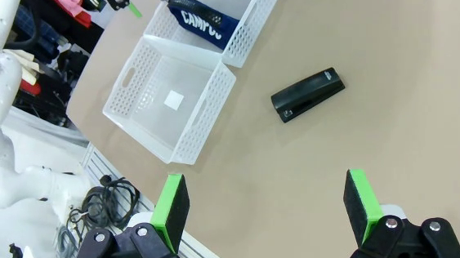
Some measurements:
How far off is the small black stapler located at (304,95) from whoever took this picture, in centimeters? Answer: 45.6 cm
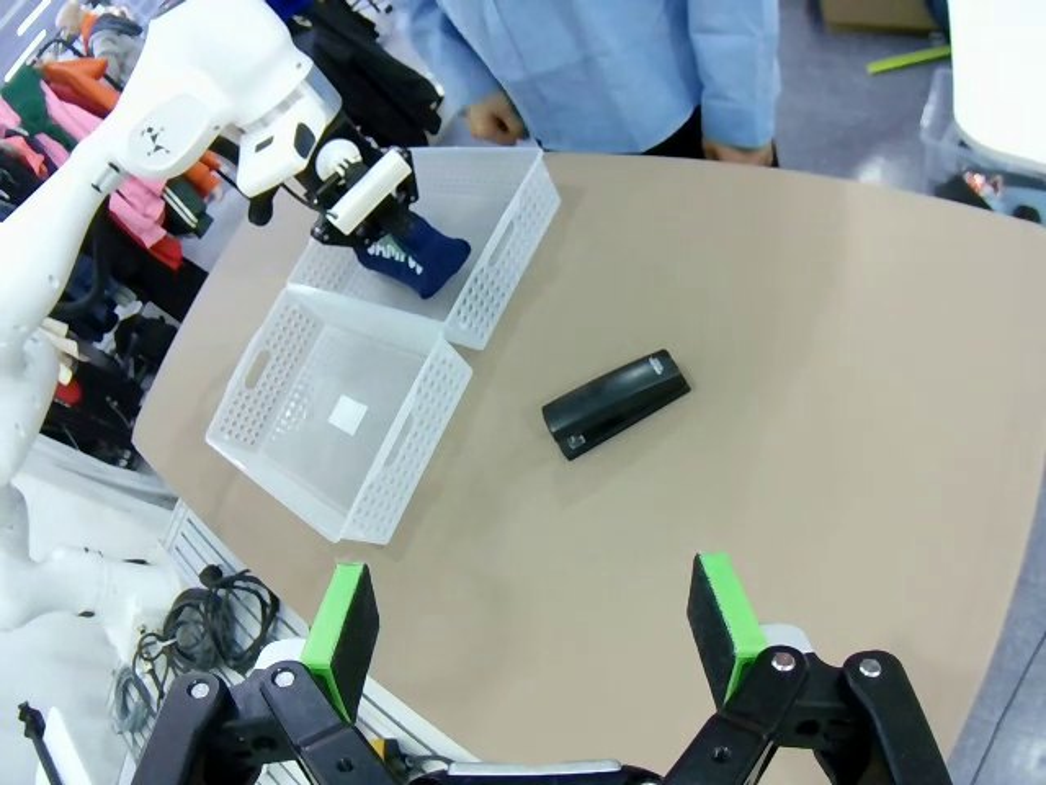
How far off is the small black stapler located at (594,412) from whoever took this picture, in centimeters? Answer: 45.8 cm
